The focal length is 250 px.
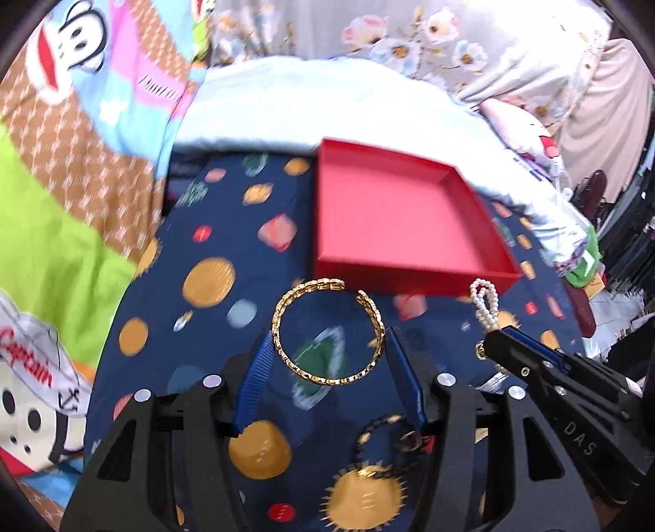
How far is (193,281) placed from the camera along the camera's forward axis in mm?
221

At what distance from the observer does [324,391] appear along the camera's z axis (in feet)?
0.60

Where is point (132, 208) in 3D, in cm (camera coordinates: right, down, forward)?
(-26.2, -7.7, 25.8)

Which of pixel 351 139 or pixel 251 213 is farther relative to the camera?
pixel 351 139

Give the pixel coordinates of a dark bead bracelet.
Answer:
[385,442]

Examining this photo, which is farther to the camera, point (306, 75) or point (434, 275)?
point (306, 75)

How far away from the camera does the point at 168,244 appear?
9.57 inches

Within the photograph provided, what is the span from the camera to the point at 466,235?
0.34 m

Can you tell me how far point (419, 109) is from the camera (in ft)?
2.18

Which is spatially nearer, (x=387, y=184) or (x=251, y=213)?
(x=251, y=213)

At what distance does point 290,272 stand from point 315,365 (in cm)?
9.6

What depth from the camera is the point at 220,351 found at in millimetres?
188

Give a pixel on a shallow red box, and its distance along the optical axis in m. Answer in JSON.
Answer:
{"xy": [393, 217], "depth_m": 0.328}

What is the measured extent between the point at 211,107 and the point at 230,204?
11.25 inches

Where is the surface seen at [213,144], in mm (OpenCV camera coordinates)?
(-181, -194, 338)

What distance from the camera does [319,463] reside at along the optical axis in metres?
0.15

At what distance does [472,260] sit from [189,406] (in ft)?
1.14

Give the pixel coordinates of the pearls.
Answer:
(485, 301)

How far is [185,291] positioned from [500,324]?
351 millimetres

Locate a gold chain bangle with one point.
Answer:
(328, 334)

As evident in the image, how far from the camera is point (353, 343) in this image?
0.21m
